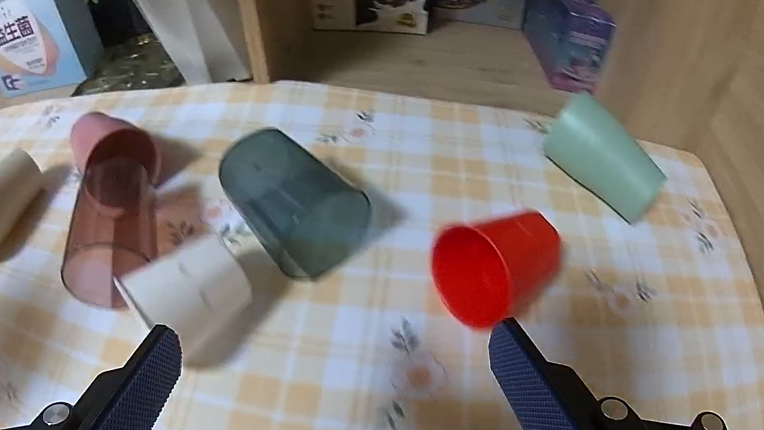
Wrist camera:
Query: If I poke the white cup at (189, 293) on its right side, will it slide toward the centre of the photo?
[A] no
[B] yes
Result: [A] no
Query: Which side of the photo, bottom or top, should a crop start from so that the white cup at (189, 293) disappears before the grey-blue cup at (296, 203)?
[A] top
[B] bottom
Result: [B] bottom
